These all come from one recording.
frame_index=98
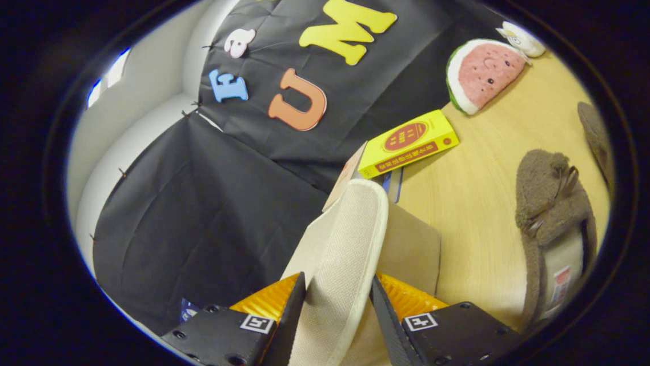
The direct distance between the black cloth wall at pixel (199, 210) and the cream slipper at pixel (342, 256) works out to 1.043 meters.
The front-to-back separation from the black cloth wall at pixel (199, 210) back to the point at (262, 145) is 0.187 meters.
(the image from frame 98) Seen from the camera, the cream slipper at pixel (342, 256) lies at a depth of 0.129 meters.
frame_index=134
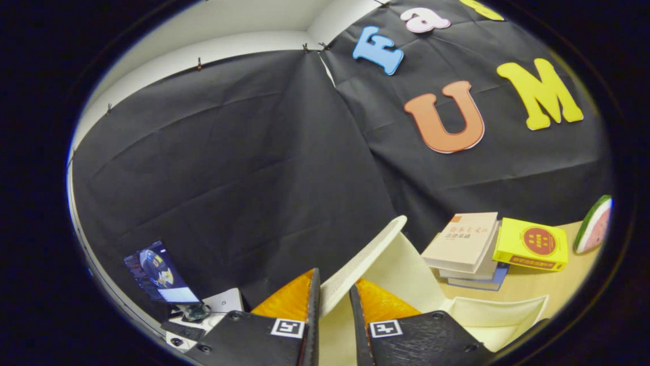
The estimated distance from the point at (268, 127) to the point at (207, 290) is 1.004 meters.
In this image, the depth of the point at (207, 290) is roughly 0.646 meters.
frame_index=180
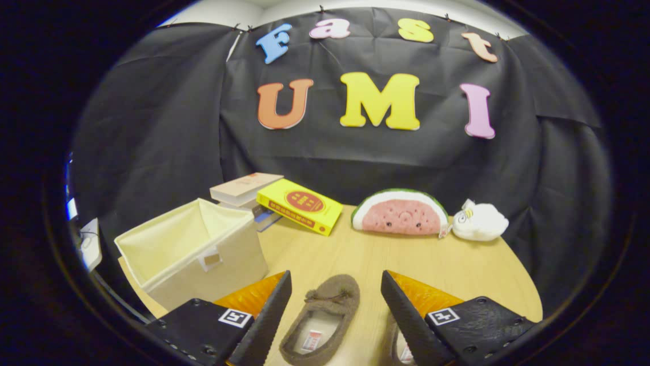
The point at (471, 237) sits 0.397 meters from the camera.
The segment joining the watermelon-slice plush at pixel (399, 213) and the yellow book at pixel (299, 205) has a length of 0.301 meters.
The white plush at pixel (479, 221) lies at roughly 0.377 meters from the camera.
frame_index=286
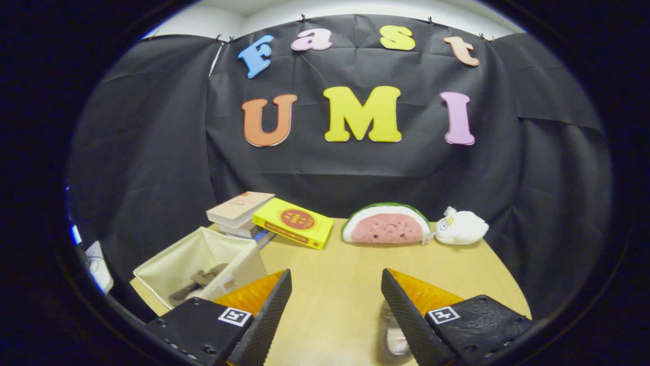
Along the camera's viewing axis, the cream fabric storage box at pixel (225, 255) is 0.387 meters out.
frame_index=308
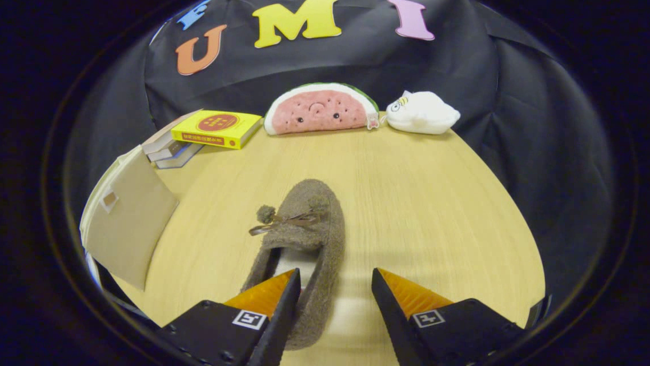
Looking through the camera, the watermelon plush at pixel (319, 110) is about 0.424 meters away.
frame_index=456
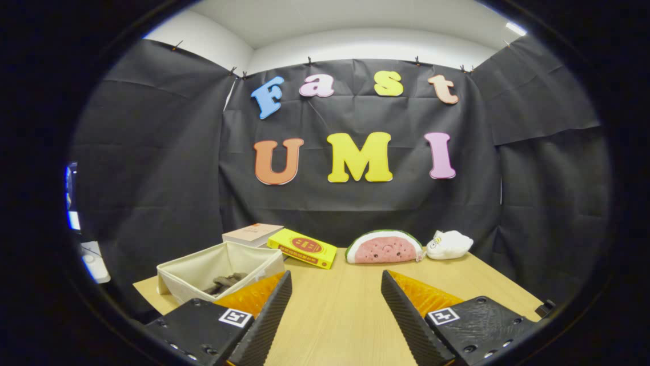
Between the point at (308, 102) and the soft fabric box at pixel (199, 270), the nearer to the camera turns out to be the soft fabric box at pixel (199, 270).
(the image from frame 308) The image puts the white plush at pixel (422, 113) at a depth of 0.357 meters.
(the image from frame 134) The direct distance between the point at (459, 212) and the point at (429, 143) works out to 0.387 meters.
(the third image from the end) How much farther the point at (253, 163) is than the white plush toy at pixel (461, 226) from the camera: 0.513 meters.
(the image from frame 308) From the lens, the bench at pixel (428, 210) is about 0.224 meters away.
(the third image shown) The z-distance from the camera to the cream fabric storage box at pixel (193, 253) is 0.189 meters.
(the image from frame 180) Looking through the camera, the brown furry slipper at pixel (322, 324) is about 0.203 meters away.
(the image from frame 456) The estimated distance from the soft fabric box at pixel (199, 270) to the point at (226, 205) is 0.842 meters.
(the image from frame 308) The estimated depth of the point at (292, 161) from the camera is 0.375 meters.
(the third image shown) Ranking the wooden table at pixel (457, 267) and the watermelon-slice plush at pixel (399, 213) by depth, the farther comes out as the watermelon-slice plush.
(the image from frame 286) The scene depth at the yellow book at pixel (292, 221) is 0.611 meters.
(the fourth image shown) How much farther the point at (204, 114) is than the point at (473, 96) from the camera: 0.324 meters.
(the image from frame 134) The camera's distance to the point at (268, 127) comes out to 0.778 meters.
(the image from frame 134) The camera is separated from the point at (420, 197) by 0.832 meters.
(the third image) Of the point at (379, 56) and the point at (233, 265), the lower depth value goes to the point at (233, 265).
